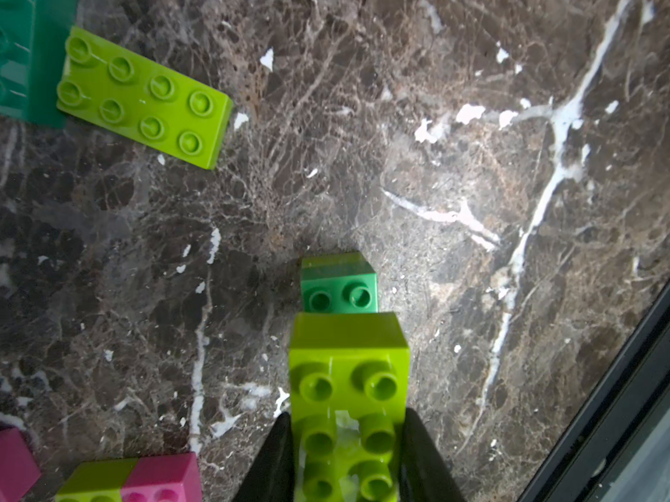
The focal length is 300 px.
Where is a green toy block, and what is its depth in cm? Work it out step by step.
Location: (117, 90)
Edges: (126, 136), (157, 64)
Apparent size = √((157 - 126)² + (136 - 64)²) = 78 px
Real size ≈ 3.2 cm
Distance = focal length · real size / apparent size = 300 · 3.2 / 78 = 12.3 cm
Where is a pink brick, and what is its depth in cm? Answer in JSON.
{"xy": [161, 489], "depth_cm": 15.5}
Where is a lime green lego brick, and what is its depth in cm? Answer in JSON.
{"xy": [88, 498], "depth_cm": 15.1}
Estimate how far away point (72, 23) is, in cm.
12.4
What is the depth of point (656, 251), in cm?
17.6
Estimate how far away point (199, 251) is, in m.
0.15
